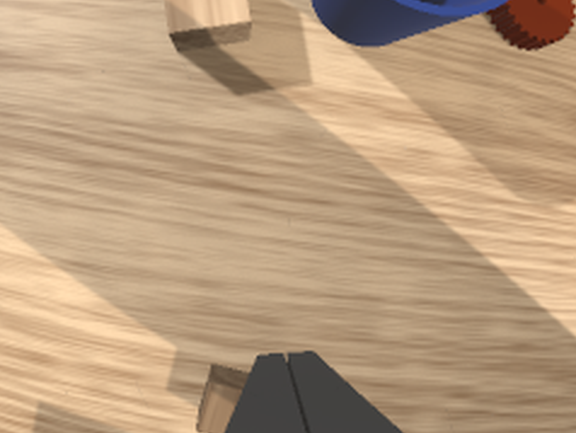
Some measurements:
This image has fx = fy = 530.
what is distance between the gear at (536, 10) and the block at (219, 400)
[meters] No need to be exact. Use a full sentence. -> Between the gear at (536, 10) and the block at (219, 400), the distance is 0.24 m.
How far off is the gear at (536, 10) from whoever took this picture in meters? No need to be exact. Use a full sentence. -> The camera is separated from the gear at (536, 10) by 0.23 m.
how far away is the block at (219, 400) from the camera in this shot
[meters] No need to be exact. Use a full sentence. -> The distance between the lens and the block at (219, 400) is 0.22 m.
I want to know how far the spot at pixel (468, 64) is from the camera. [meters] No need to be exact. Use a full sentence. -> The spot at pixel (468, 64) lies at roughly 0.25 m from the camera.
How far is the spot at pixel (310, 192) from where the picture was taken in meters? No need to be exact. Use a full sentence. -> The spot at pixel (310, 192) appears at a camera distance of 0.24 m.
